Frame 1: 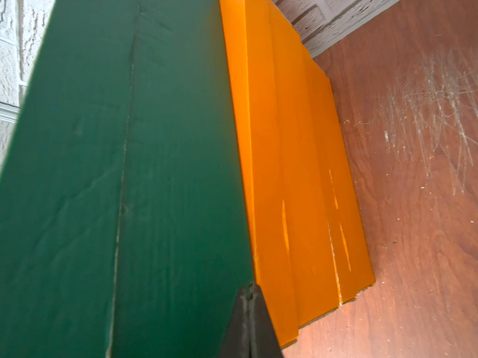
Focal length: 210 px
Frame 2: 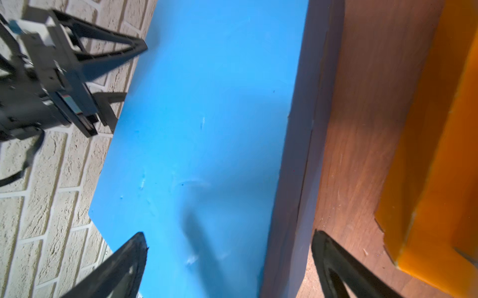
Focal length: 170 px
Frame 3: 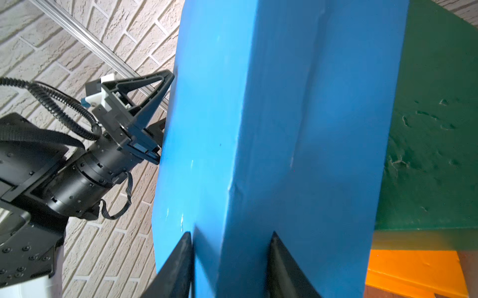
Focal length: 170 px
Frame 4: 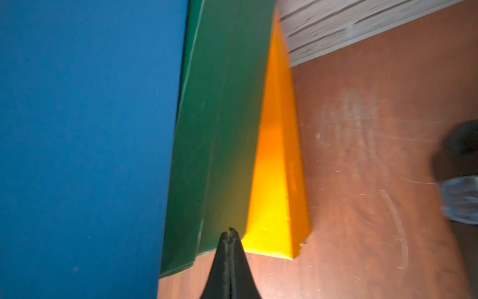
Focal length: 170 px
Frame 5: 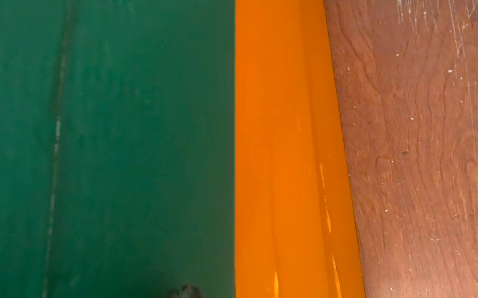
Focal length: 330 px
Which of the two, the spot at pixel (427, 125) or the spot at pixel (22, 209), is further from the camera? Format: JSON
{"value": "spot at pixel (427, 125)"}
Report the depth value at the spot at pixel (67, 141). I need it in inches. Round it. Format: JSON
{"value_in": 3}
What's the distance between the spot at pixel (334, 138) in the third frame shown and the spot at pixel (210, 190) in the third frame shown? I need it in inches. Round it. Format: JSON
{"value_in": 3}
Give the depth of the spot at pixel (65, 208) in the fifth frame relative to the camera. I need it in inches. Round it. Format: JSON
{"value_in": 3}
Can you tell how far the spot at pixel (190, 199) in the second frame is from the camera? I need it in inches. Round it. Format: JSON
{"value_in": 5}
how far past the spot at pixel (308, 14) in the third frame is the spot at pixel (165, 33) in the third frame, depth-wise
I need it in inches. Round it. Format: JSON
{"value_in": 18}
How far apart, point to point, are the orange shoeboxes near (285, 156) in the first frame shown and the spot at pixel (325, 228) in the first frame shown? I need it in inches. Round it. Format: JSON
{"value_in": 4}
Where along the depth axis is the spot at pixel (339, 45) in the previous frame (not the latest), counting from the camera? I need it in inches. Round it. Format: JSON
{"value_in": 16}
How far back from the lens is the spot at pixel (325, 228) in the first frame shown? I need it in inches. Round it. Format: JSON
{"value_in": 9}
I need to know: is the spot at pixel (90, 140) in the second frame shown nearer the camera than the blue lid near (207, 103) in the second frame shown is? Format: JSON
{"value": false}
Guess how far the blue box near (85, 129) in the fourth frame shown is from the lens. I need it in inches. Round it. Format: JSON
{"value_in": 2}
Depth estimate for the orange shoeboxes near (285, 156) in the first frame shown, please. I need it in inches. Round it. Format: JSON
{"value_in": 7}
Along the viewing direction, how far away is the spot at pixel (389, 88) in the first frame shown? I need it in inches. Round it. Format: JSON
{"value_in": 12}
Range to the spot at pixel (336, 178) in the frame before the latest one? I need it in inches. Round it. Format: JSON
{"value_in": 14}
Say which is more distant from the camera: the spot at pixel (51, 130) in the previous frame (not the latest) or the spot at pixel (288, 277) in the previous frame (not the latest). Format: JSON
{"value": "spot at pixel (288, 277) in the previous frame (not the latest)"}
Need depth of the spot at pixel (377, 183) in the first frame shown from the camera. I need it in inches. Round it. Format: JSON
{"value_in": 12}
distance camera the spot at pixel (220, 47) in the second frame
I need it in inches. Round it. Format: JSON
{"value_in": 5}
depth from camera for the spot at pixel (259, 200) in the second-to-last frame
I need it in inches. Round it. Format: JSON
{"value_in": 7}
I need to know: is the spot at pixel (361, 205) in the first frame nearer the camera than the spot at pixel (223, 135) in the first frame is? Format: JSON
{"value": false}
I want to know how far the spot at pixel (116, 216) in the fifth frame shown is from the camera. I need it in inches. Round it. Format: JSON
{"value_in": 3}
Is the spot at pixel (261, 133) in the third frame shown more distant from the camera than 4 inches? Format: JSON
{"value": false}
